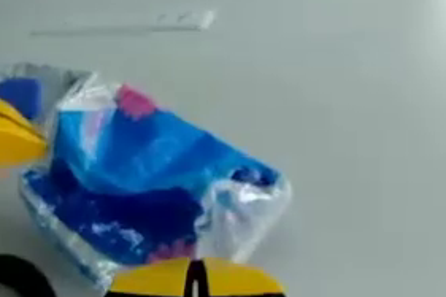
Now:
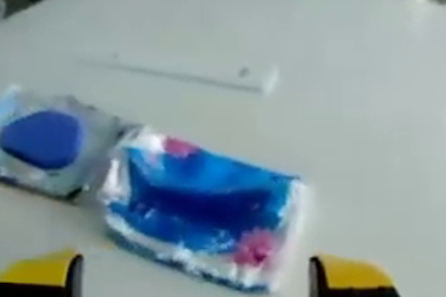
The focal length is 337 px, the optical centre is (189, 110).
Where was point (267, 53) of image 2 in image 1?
out of view
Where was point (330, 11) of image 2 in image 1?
out of view
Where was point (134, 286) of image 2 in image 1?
hidden
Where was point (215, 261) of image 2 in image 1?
hidden
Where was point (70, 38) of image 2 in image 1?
[23, 17]
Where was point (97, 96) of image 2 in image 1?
[52, 58]
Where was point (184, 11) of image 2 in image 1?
out of view
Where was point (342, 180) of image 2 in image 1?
[280, 89]
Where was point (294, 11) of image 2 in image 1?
out of view
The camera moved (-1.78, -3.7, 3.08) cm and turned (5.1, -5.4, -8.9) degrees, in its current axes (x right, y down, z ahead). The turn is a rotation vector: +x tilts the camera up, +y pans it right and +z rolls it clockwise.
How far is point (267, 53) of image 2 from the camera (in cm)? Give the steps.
Match in image 1: out of view, so can't triangulate
Estimated depth ≈ 46.6 cm
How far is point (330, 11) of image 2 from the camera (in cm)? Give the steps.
Match in image 1: out of view, so can't triangulate
Estimated depth ≈ 61.2 cm
